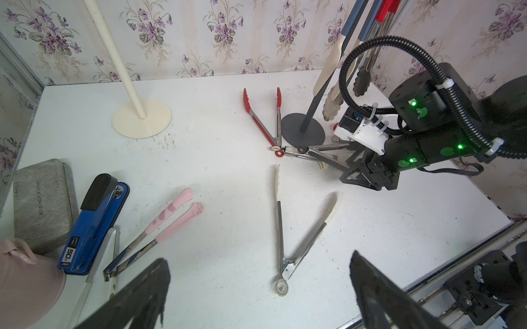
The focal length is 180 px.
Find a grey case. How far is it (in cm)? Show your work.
Position in the image: (46, 210)
Edge pixels: (44, 161), (47, 252)
Size in pixels = sqrt((47 - 44)**2 + (252 - 161)**2) = 91 px
Physical size ~ 16.5 cm
Depth = focal length * physical size / size in pixels = 180 * 16.5 / 91 = 32.6 cm
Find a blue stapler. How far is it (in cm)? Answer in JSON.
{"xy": [107, 194], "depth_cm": 33.0}
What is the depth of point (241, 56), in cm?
66.1
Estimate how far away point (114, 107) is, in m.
0.49
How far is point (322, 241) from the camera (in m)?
0.39
